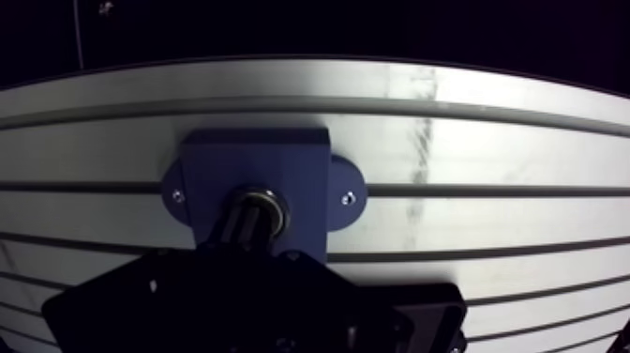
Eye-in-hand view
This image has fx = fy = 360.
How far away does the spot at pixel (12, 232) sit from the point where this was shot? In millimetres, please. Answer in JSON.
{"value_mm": 226}

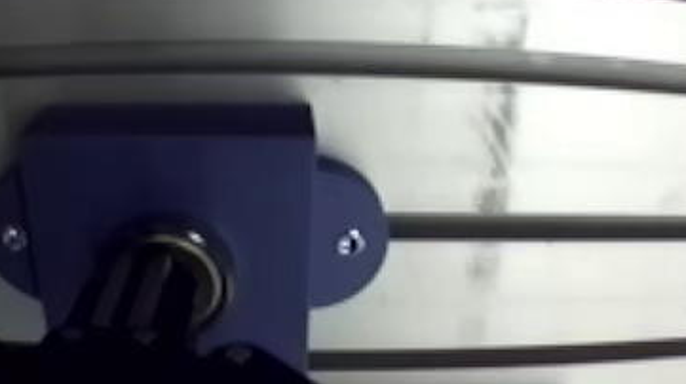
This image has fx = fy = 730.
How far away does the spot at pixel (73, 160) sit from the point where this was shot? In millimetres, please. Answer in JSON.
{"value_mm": 172}

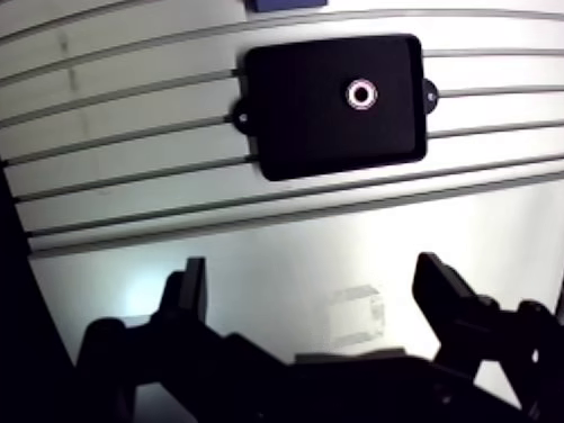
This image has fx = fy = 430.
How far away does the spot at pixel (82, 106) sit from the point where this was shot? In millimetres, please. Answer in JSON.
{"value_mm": 446}

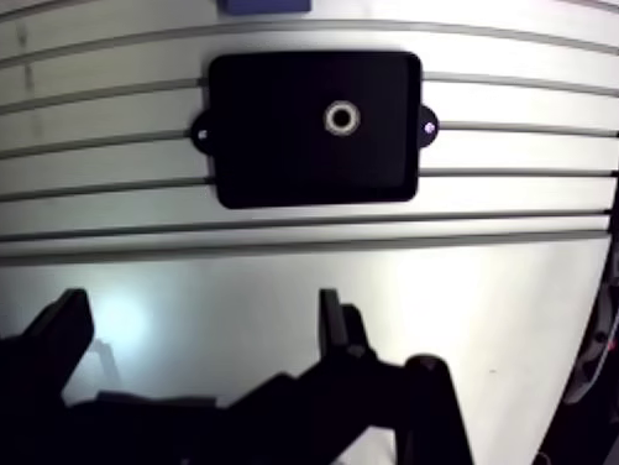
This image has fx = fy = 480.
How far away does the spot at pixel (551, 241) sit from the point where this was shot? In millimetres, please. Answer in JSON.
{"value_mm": 515}

